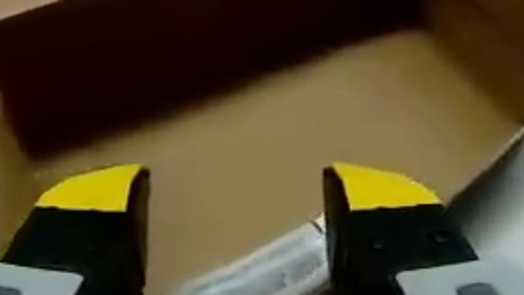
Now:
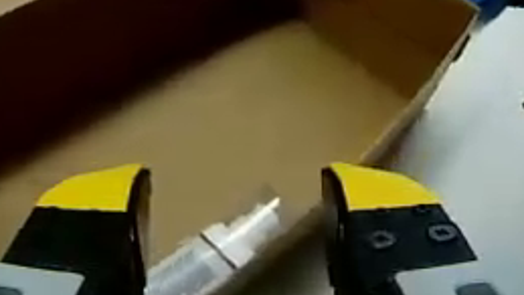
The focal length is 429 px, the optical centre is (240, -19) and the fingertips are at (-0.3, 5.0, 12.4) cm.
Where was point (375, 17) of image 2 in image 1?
[502, 33]
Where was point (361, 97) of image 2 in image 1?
[474, 112]
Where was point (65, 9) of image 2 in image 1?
out of view
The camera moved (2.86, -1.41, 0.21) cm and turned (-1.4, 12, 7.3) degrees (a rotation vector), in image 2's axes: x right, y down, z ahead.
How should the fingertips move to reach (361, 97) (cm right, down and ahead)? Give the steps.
Same point in image 1: (474, 112)
Lens distortion: too large to triangulate
Estimated depth: about 26.6 cm
Right of the camera: about 7.9 cm
Down from the camera: about 7.6 cm
From the fingertips = (right, down, depth) - fingertips = (7.9, 7.6, 26.6) - (-0.3, 5.0, 12.4) = (8.2, 2.6, 14.2) cm
Between the fingers? no
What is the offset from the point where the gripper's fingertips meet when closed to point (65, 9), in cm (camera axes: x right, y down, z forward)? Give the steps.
Same point in image 1: out of view, so can't triangulate
Estimated depth: about 20.9 cm
Right of the camera: about -9.0 cm
Down from the camera: about 1.4 cm
From the fingertips = (right, down, depth) - fingertips = (-9.0, 1.4, 20.9) - (-0.3, 5.0, 12.4) = (-8.7, -3.6, 8.5) cm
Between the fingers? no
